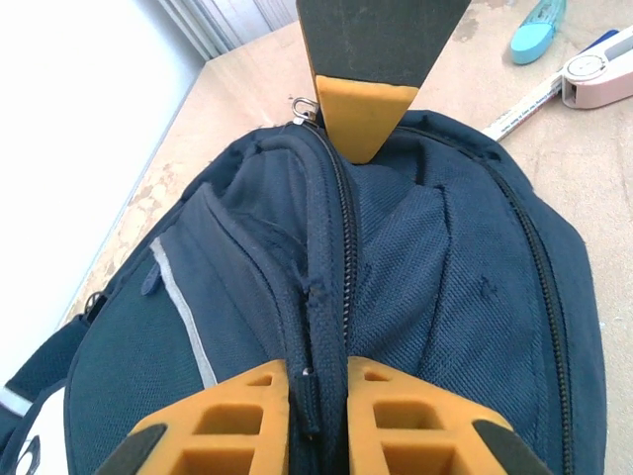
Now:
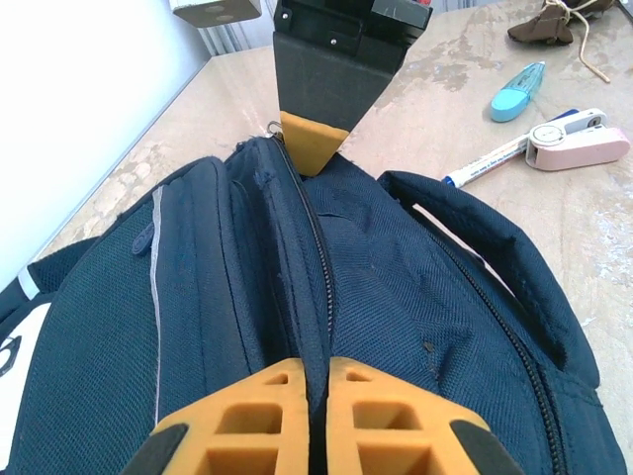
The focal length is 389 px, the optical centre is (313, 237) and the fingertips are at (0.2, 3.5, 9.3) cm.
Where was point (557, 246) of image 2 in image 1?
[620, 194]
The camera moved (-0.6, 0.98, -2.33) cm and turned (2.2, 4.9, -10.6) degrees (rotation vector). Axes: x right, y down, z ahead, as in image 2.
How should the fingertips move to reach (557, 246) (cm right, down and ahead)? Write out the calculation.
Match in image 1: (620, 194)
Lens distortion: small
With the camera's turn undone = (620, 194) rotated by (-2.2, -4.9, 10.6) degrees = (570, 262)
Disparity in y = 262 - 246 = 16 px
Pixels from centre = 262 - 237 = 25 px
Depth = (focal length * move down - pixels from centre * move ahead) / disparity = (389 * 0.98 - 25 * (-2.33)) / 16 = (381.22 - (-58.25)) / 16 = 439.47 / 16 = 27.5 cm
Right of the camera ~ 17.5 cm
Down from the camera ~ 0.7 cm
Offset = (right, down, depth) - fingertips = (17.5, 0.7, 27.5) - (0.2, 3.5, 9.3) = (17.3, -2.8, 18.2) cm
If I closed now, would that point be between the fingertips? no
